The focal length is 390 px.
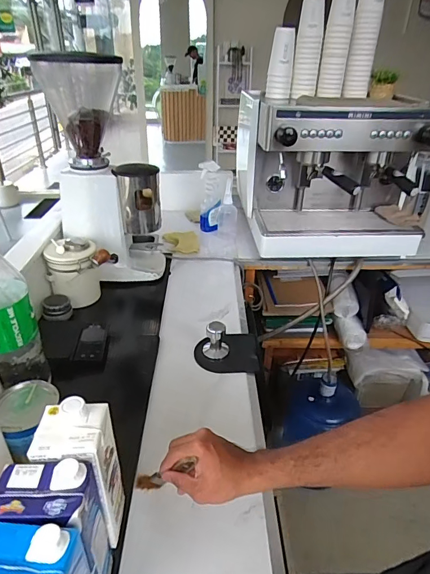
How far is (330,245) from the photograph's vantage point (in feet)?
3.844

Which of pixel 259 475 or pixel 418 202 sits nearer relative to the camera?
pixel 259 475

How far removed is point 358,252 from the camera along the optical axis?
1191mm

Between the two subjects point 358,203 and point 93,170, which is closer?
point 93,170

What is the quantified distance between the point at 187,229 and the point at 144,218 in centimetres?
44.7

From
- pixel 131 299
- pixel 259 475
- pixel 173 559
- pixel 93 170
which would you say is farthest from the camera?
pixel 131 299

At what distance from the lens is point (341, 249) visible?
3.867 ft

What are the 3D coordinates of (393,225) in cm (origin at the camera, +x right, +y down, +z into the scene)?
(53.3, -18.3, 117.7)

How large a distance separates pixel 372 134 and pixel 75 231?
0.839 metres

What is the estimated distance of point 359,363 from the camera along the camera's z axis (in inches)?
59.66

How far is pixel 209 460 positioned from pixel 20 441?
0.930 ft

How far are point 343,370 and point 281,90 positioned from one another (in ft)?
3.347

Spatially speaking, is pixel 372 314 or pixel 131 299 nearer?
pixel 131 299

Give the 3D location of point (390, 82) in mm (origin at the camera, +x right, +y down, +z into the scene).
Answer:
(573, -667, 1285)

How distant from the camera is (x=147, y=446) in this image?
0.699m

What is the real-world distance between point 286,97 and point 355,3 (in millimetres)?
308

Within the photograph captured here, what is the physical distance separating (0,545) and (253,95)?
4.295 ft

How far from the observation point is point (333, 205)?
1.298 metres

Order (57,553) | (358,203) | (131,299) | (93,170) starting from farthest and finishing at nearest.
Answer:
(358,203) → (131,299) → (93,170) → (57,553)

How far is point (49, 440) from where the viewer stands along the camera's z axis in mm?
437

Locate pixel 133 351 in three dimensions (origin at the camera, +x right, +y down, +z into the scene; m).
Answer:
(-0.234, 0.184, 1.130)

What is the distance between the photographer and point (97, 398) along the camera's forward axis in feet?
4.368

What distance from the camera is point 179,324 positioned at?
924mm
